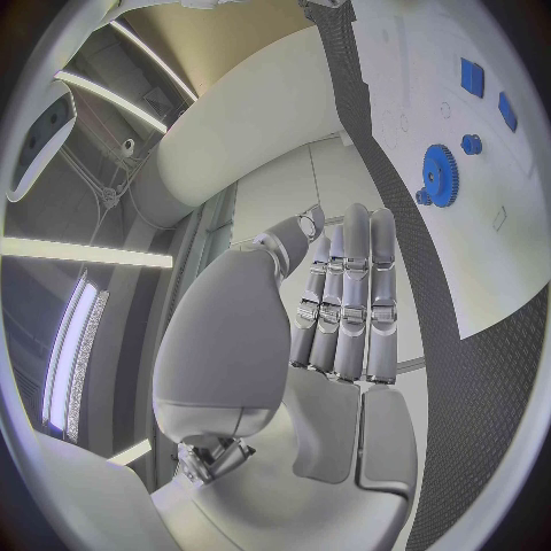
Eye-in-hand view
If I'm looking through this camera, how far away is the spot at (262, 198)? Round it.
About 55 inches

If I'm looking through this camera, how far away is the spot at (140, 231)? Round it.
About 51 inches

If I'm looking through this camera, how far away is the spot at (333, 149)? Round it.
About 49 inches

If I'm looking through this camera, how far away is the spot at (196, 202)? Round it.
About 59 inches

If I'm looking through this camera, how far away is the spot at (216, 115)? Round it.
About 33 inches

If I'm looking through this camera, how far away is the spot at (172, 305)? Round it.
About 54 inches

